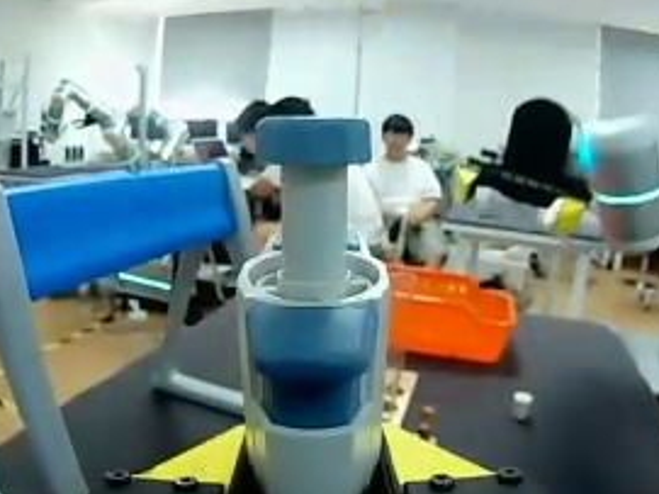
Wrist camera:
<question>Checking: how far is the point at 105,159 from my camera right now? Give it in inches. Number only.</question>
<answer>141.6</answer>
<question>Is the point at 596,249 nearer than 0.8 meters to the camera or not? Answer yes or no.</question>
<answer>no</answer>
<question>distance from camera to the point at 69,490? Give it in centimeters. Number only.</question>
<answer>25.4</answer>
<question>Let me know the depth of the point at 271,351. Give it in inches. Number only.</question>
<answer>3.2</answer>
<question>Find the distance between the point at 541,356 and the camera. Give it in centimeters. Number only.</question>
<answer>73.7</answer>
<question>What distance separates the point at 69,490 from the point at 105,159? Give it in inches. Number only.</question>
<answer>148.1</answer>
